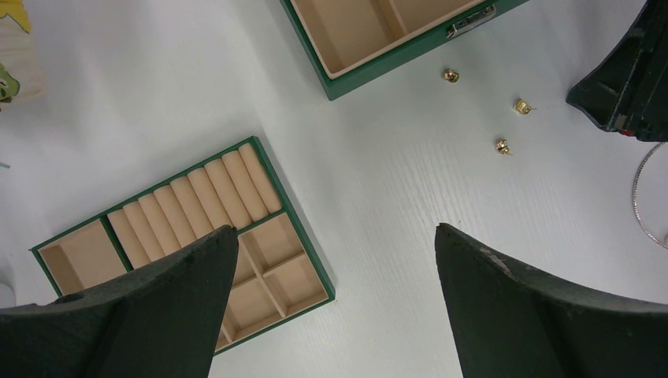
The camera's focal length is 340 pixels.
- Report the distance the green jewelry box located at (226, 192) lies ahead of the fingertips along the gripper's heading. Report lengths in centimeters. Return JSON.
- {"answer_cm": 10.1}
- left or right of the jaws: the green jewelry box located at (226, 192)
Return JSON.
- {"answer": "left"}
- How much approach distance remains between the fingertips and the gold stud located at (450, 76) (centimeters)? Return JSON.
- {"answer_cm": 18.1}
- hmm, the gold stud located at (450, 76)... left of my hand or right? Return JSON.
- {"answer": "right"}
